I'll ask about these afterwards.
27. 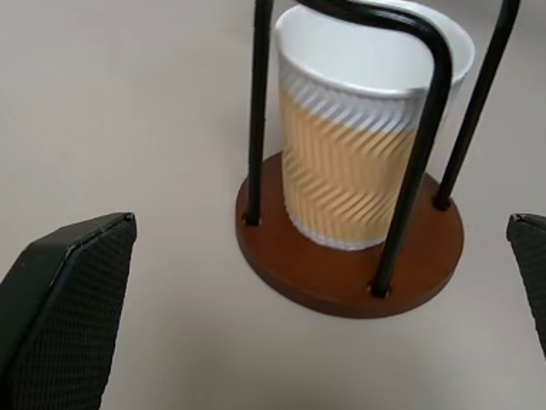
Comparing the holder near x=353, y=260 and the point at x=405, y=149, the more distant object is the holder near x=353, y=260.
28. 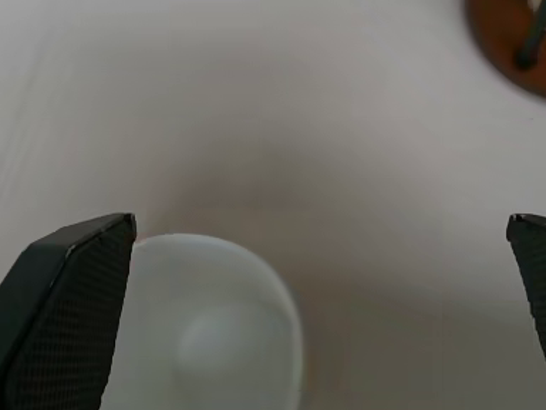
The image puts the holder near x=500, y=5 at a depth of 23.7 cm.
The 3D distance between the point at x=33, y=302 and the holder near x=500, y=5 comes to 23.3 cm.
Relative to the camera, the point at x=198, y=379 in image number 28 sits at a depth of 20.3 cm.
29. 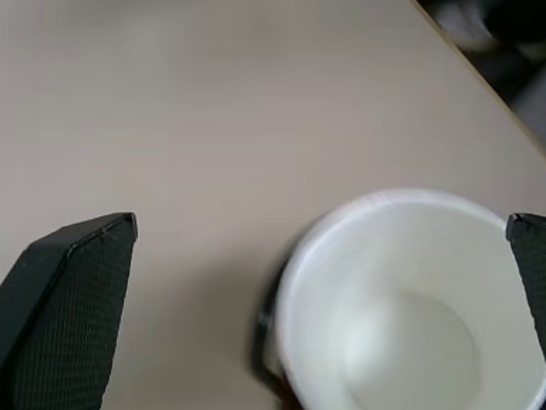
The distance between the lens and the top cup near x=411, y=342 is 25.3 cm.
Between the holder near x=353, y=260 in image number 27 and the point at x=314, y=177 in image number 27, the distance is 4.5 cm.
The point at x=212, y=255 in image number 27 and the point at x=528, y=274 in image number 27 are 16.4 cm apart.
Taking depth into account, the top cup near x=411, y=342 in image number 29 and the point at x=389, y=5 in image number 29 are 23.1 cm apart.
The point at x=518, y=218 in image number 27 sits 10.2 cm from the camera.
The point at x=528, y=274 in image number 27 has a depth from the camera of 9.9 cm.
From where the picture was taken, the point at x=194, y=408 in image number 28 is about 19.8 cm away.
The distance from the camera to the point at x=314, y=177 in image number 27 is 21.3 cm.
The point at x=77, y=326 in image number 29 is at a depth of 7.5 cm.
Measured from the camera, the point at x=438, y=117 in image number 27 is 16.7 cm away.
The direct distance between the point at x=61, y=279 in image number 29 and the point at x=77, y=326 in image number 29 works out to 0.8 cm.
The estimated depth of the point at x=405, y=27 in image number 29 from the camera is 36.4 cm.
